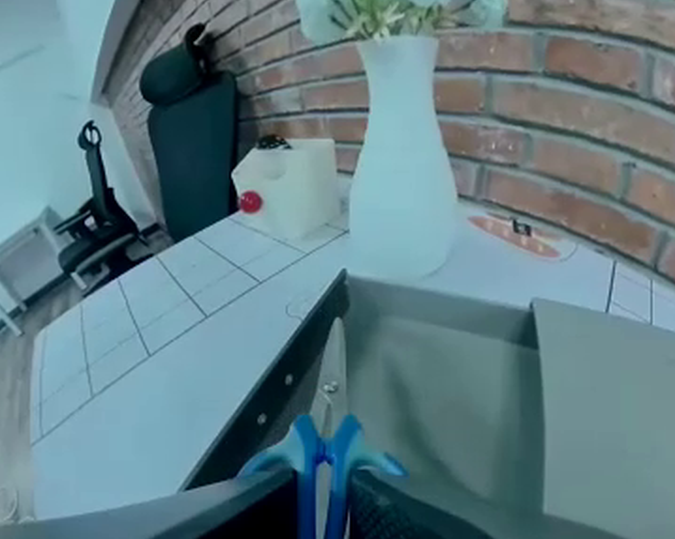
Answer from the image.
Is the camera closer to the surface at [166, 316] than to the surface at [128, 181]? Write 1 for yes and 0 for no.
Answer:
1
Is the surface at [326, 96] more than 10 in from where the picture was taken? Write 1 for yes and 0 for no.
Answer:
1
Which is at less depth: the surface at [309, 372] or the surface at [518, 220]?
Answer:
The surface at [309, 372]
If I'm looking through this camera, how far away is the surface at [91, 160]? In inches, please. A rough figure will do.
Answer:
61 in
What's the distance from my viewpoint to the surface at [487, 352]? In inches, please. A rough figure will do.
Answer:
7 in
dist the surface at [309, 372] to the surface at [166, 316]? In inches, please. A rough figure will do.
Answer:
8 in
